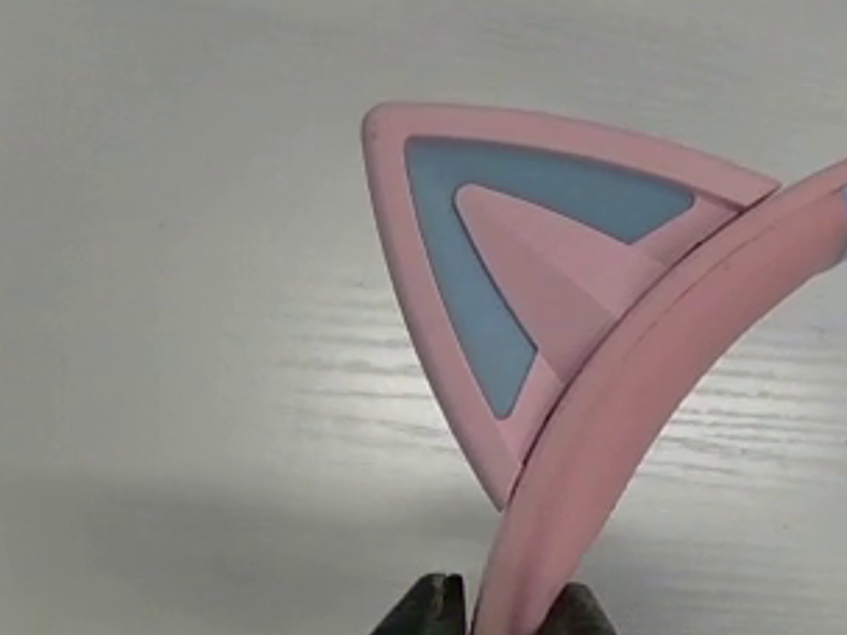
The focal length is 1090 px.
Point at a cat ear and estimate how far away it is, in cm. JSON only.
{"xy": [527, 226], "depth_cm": 13.1}
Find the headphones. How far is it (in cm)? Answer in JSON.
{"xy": [578, 263], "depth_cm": 13.1}
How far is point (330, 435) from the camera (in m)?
0.283
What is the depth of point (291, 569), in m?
0.276
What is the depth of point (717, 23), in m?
0.330
